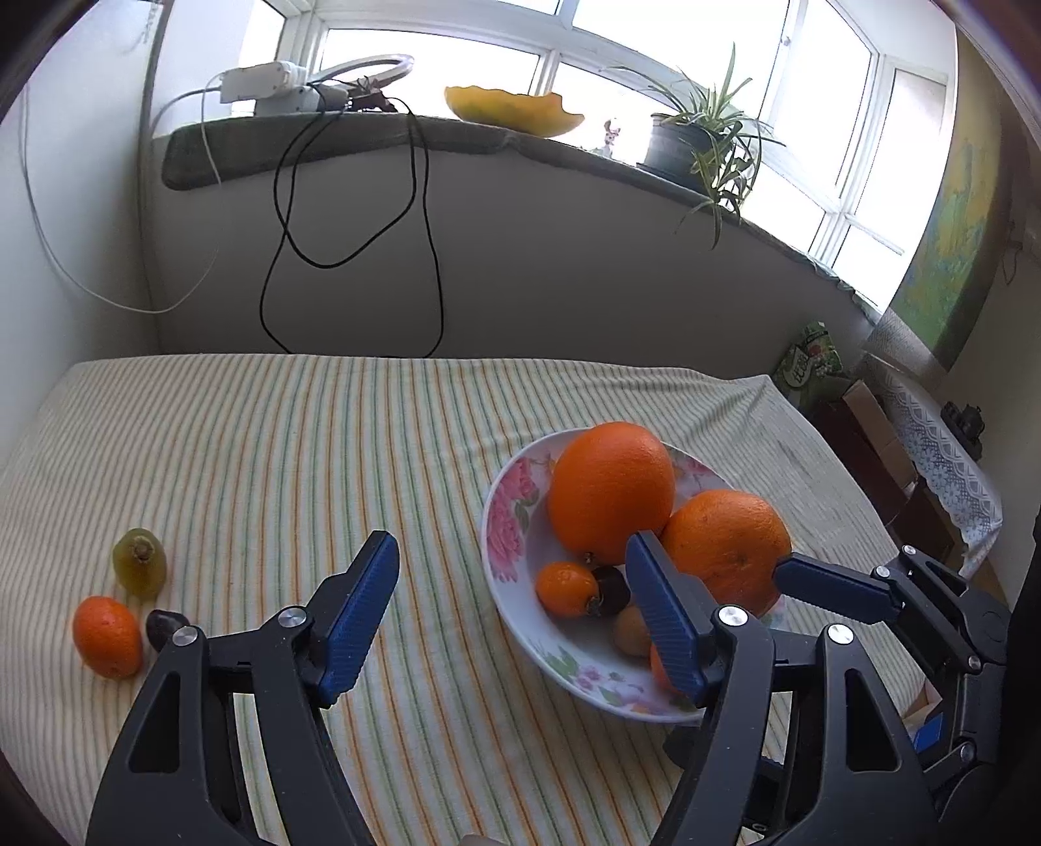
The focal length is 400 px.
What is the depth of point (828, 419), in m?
0.679
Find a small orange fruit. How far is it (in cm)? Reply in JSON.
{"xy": [612, 486], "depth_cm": 17.4}
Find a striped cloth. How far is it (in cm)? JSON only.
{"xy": [261, 468], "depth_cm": 20.0}
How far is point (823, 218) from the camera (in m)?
1.339
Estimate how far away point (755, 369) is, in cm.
77.1
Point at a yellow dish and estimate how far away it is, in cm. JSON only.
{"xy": [537, 116], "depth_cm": 37.3}
